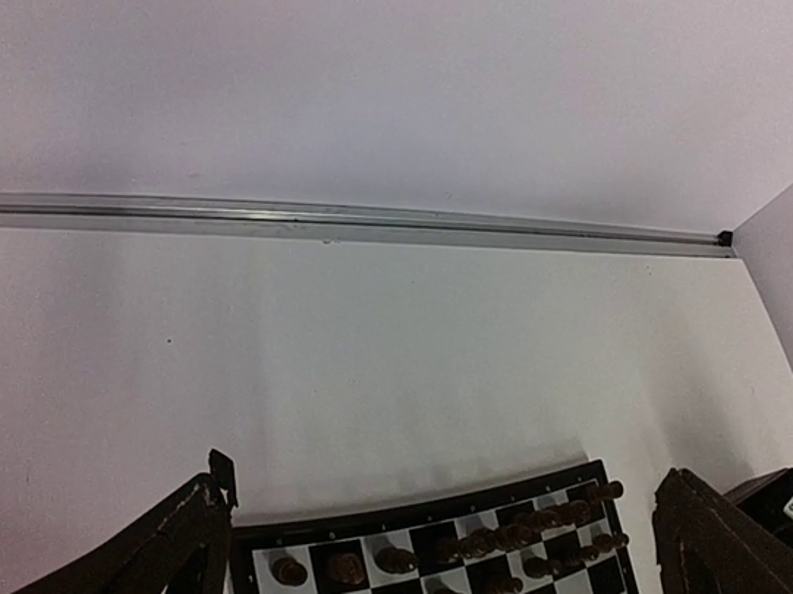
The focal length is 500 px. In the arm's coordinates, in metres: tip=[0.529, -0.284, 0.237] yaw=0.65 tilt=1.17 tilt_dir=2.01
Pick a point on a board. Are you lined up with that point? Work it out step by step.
Board: pixel (601, 584)
Where the gripper would land if lowered vertically: (278, 549)
Error right in the picture ~ 0.230 m
Error up in the picture ~ -0.019 m
Picture right, in the arm's axes = (cos(yaw), sin(yaw)) = (cos(0.65), sin(0.65)) = (0.796, 0.605)
Picture up, in the arm's axes = (-sin(yaw), cos(yaw)) = (-0.605, 0.796)
Move = error right * picture right + error up * picture up = 0.230 * (0.796, 0.605) + (-0.019) * (-0.605, 0.796) = (0.195, 0.124) m
Goal = tip + move = (0.529, -0.284) + (0.195, 0.124) = (0.724, -0.160) m
Distance to move = sqrt(0.195**2 + 0.124**2) = 0.231 m
Lined up (within 0.02 m)? 0.231 >= 0.02, so no
